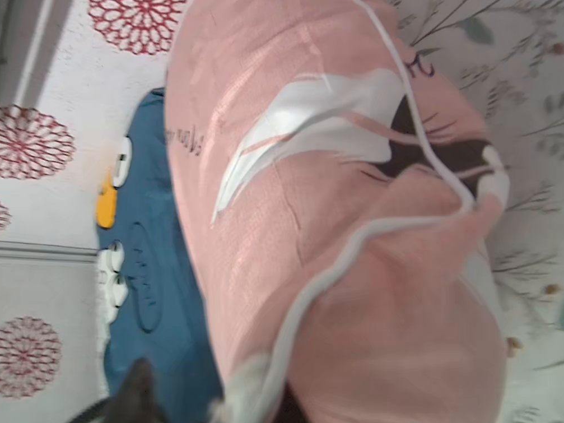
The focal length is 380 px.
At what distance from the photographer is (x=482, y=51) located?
35.0 cm

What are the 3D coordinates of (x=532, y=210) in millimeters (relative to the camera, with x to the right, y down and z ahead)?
(177, -3, 320)

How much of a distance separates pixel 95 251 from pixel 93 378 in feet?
1.02

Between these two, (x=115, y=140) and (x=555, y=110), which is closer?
(x=555, y=110)

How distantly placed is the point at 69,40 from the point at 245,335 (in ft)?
1.95

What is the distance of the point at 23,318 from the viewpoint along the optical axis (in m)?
0.85

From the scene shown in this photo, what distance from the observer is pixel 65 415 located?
32.95 inches

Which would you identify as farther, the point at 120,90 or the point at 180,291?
the point at 120,90

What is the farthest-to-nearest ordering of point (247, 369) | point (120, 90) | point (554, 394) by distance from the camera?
point (120, 90)
point (554, 394)
point (247, 369)

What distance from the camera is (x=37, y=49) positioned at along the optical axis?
50.6cm

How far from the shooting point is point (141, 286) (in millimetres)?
609

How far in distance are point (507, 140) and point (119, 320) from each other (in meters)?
0.61

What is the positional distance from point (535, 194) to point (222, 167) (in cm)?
23.1

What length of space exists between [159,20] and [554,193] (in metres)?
0.51

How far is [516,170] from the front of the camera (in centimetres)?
32.8

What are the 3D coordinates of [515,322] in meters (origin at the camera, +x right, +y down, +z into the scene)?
(0.162, 0.072, 0.321)

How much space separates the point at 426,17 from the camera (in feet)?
1.27

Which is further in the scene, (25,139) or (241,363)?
(25,139)

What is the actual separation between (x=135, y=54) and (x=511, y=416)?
0.60 meters

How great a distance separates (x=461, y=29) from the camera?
363 millimetres

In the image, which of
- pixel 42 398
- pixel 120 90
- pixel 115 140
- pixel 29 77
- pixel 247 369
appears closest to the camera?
pixel 247 369

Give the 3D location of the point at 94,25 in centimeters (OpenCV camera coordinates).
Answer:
(-28.5, -26.6, 50.9)

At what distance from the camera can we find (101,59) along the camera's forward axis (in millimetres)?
560
